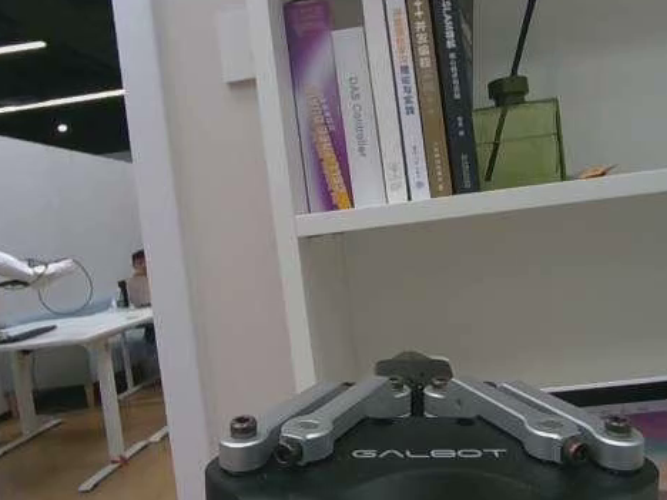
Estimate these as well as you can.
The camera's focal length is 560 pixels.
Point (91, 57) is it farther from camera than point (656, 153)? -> yes
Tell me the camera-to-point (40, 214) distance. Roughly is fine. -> ~4.7 meters
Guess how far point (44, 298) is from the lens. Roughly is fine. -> ~4.1 meters
